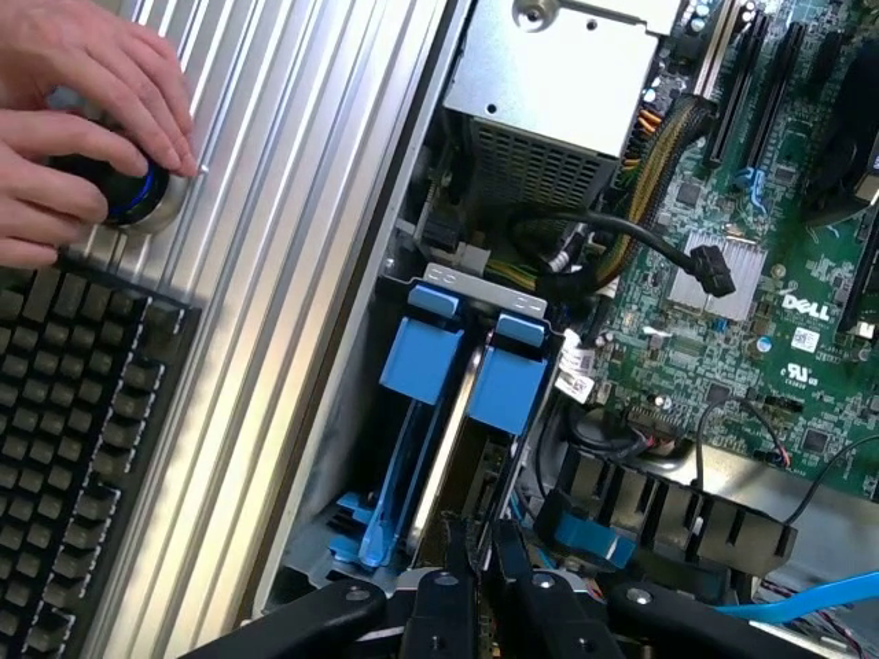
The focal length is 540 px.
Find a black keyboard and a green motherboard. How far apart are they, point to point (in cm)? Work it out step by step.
Black keyboard: at (92, 343), depth ≈ 33.7 cm
Green motherboard: at (676, 357), depth ≈ 31.5 cm
Gap in the image plane ≈ 35.7 cm
Depth gap = 33.7 - 31.5 = 2.2 cm
Distance = √(gap in the image plane² + depth gap²) = √(35.7² + 2.2²) = 35.8 cm
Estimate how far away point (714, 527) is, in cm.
23.9
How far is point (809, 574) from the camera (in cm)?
31.6
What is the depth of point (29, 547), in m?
0.340
